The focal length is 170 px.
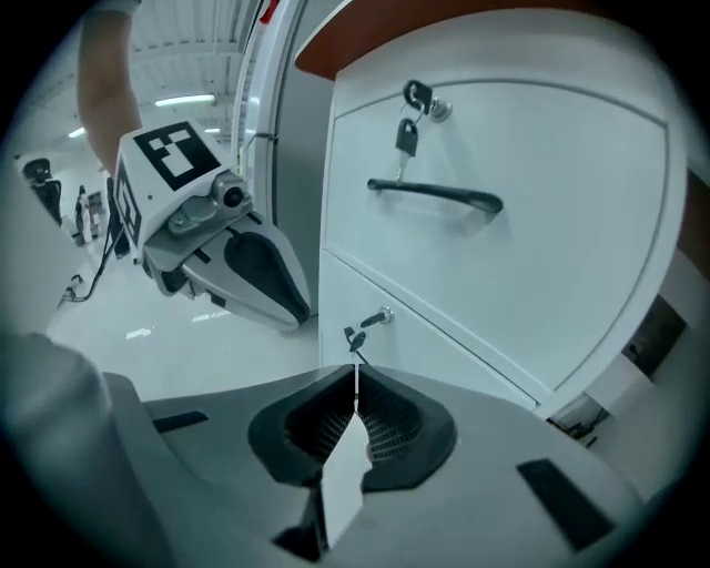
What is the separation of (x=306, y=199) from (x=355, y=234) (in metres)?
0.369

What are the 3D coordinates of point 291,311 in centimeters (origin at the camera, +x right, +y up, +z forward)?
(-5.4, -2.3, 13.4)

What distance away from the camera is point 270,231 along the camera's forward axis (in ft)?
0.505

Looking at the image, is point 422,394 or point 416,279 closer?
point 422,394

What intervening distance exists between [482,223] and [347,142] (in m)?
0.175

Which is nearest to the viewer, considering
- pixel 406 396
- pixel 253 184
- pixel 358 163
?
pixel 406 396

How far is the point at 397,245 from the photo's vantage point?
0.150 metres

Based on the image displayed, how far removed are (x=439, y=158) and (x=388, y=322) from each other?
156mm

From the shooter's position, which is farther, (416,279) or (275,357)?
(275,357)

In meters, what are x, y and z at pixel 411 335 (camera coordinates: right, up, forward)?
(0.055, -0.051, 0.160)

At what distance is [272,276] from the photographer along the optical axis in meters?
0.148

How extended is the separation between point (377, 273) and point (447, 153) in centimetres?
12.5

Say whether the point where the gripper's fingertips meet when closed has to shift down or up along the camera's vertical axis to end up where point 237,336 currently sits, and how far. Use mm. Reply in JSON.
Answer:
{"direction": "down", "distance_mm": 138}

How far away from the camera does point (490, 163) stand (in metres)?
0.073

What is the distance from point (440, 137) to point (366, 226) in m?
0.109

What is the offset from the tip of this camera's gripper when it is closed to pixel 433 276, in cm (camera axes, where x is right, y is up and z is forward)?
(6.9, 5.9, 2.2)

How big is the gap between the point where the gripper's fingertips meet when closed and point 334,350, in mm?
237

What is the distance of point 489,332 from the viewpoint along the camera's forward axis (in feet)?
0.323

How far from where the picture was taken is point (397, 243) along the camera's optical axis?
5.90 inches

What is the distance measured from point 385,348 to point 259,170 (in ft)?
1.610

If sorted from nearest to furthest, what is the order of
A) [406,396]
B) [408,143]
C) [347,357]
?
[406,396]
[408,143]
[347,357]

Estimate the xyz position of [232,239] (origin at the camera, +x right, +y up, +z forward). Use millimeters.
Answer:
(-104, 38, 120)

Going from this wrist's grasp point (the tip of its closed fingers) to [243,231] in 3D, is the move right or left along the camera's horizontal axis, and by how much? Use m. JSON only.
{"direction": "left", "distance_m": 0.093}

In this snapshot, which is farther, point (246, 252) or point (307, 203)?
point (307, 203)

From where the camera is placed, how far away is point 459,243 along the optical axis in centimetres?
10.5

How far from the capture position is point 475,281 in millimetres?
102

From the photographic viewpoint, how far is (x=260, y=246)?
5.68 inches
